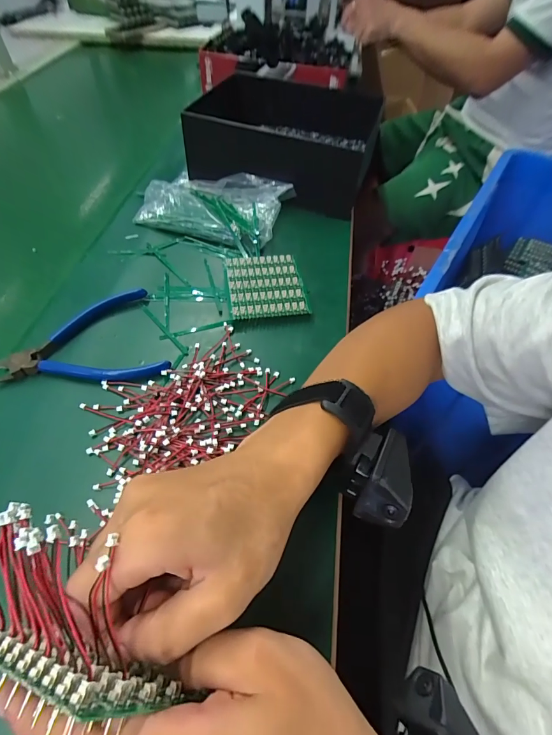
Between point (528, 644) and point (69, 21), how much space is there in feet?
5.937

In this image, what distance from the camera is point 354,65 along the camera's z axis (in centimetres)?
76.7

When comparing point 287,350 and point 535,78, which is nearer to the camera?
point 287,350

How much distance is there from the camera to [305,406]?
0.757ft

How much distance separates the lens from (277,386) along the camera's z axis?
12.75 inches

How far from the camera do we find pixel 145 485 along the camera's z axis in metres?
0.169

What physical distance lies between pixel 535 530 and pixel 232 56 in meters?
0.758

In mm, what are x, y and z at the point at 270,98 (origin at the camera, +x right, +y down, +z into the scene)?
(-9, -450, 611)

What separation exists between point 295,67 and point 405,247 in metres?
0.664

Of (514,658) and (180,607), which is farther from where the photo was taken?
(514,658)

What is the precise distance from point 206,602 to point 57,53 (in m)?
1.550

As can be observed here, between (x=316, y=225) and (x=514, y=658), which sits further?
(x=316, y=225)

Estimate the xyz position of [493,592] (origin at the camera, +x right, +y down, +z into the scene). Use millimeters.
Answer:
(169, 175, 286)

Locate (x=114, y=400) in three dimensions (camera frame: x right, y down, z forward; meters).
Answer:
(-0.136, 0.028, 0.308)

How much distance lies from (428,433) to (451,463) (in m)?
0.068

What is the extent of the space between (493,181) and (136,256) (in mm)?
604

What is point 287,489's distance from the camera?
186mm

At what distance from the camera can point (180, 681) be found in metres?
0.162

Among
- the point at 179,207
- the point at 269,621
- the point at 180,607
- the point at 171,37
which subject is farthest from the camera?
the point at 171,37

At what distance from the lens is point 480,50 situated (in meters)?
0.819

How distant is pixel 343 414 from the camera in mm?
219

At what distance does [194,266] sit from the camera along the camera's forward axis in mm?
418

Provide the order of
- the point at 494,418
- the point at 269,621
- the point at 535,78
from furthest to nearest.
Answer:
1. the point at 535,78
2. the point at 494,418
3. the point at 269,621
